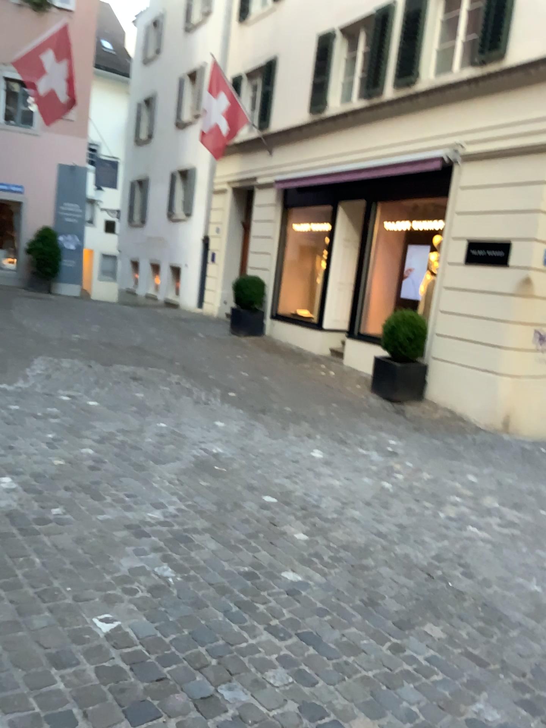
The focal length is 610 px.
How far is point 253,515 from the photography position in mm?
3676

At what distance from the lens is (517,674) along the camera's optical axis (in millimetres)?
2480

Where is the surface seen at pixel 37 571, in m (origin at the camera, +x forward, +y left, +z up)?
(2.48, 0.96, -0.88)

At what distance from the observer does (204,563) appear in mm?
2881

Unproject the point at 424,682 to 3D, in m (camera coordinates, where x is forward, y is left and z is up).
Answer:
(2.28, -0.57, -1.22)

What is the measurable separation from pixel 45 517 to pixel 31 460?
0.87 m

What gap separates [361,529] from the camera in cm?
379

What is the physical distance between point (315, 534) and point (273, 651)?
1.31m

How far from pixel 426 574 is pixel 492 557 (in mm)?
700

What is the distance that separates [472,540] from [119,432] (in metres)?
2.71

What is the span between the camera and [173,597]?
98.5 inches

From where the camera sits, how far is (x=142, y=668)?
6.63 ft

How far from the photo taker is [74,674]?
194cm

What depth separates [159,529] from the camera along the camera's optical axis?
10.4 ft

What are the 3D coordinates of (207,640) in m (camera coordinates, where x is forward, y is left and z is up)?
(2.25, 0.24, -1.05)

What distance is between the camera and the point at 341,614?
2.65m
